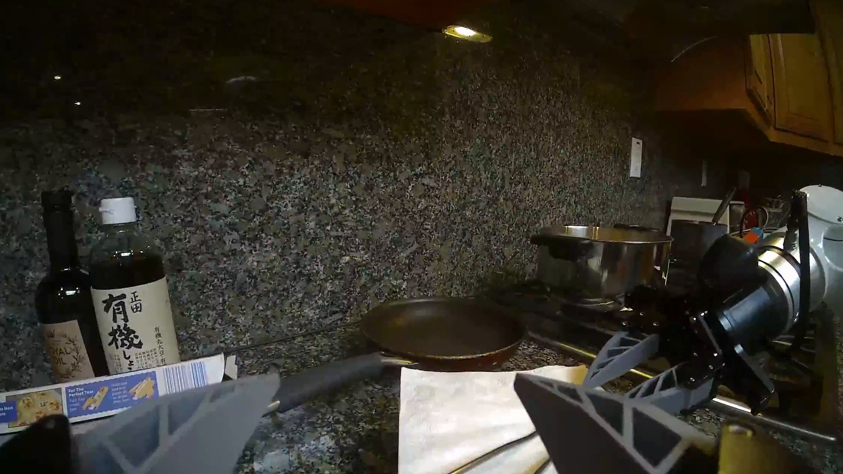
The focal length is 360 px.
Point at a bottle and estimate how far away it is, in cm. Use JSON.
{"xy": [127, 274], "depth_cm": 29.4}
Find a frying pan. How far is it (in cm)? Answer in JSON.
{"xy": [444, 334], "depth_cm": 48.3}
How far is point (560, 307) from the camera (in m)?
0.562
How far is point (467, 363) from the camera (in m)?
0.371
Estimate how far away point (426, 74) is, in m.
0.550
